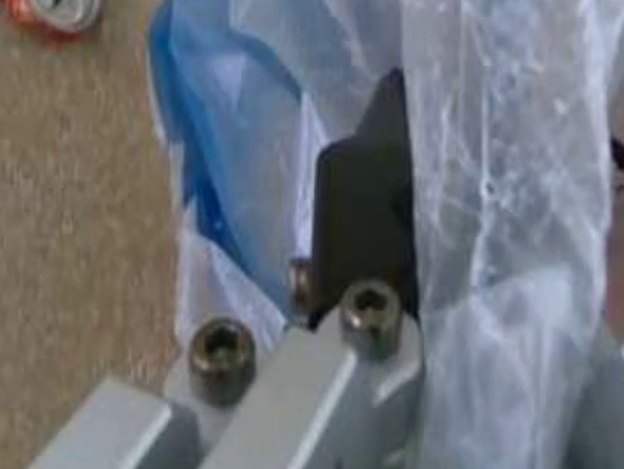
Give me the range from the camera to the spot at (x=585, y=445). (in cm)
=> 9.9 cm
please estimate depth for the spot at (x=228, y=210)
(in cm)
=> 16.8 cm
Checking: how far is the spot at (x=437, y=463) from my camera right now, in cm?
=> 9.5 cm
